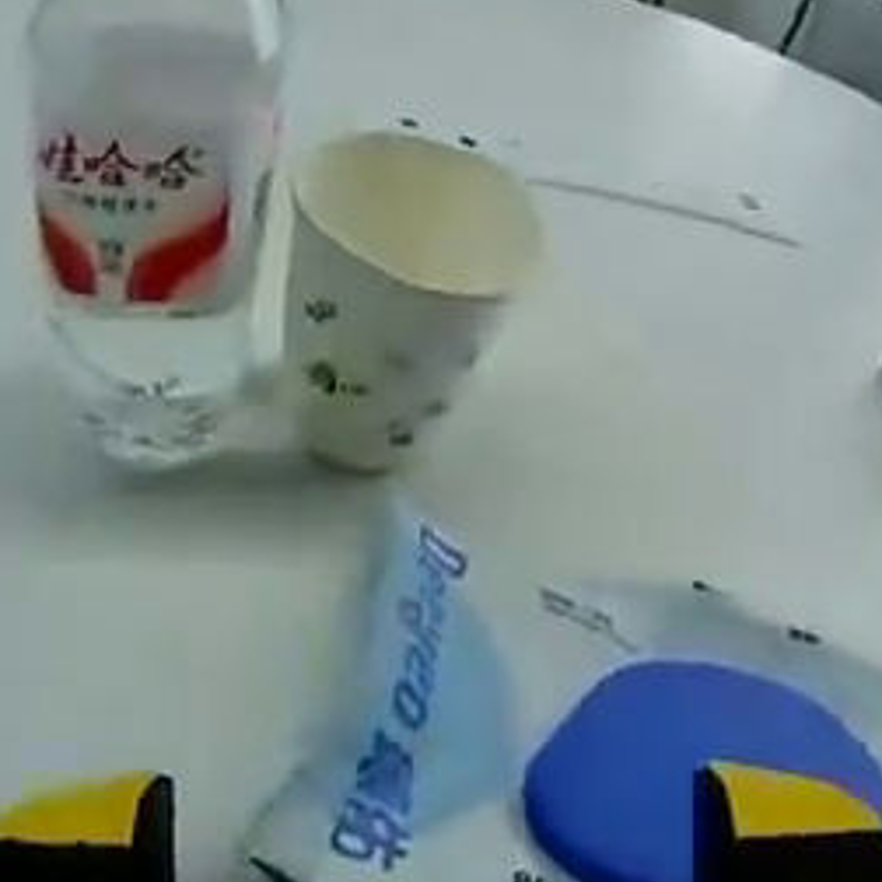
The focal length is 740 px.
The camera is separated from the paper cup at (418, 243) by 20 cm.
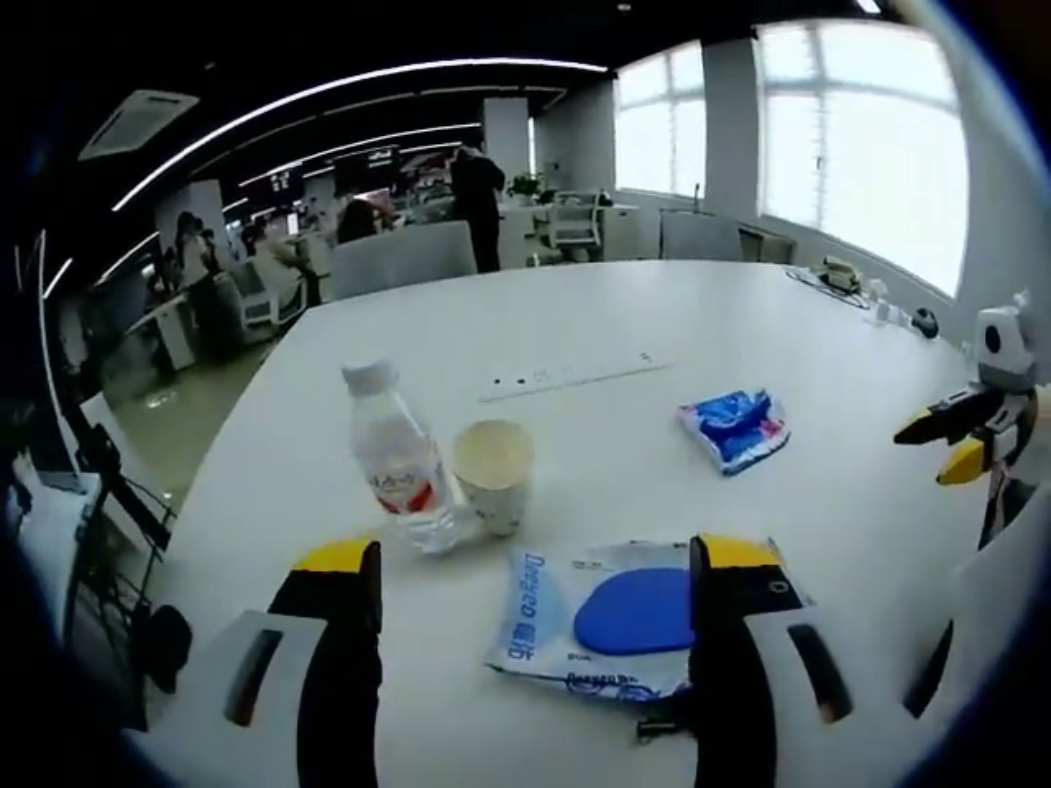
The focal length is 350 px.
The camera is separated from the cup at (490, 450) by 26 cm.
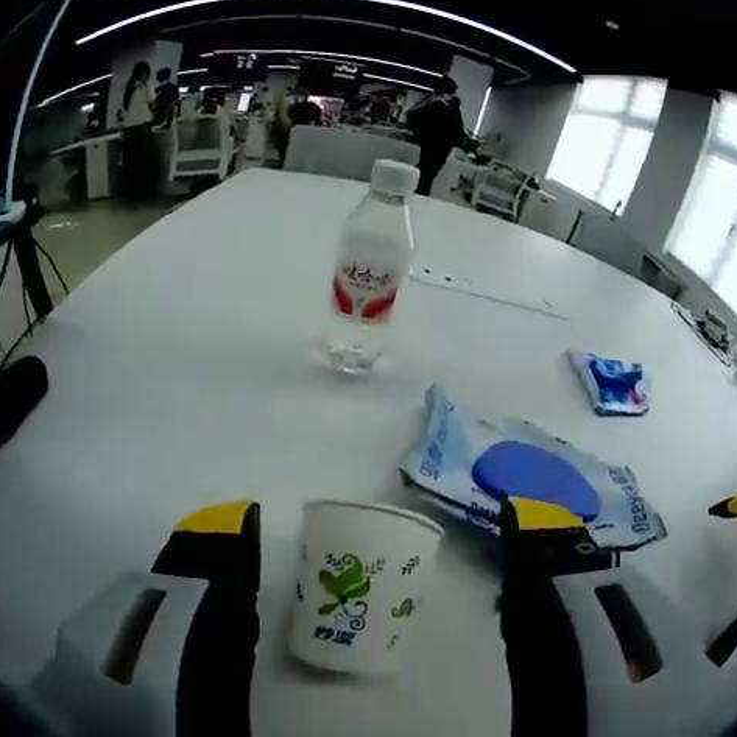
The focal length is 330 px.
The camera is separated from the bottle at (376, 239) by 21 cm.
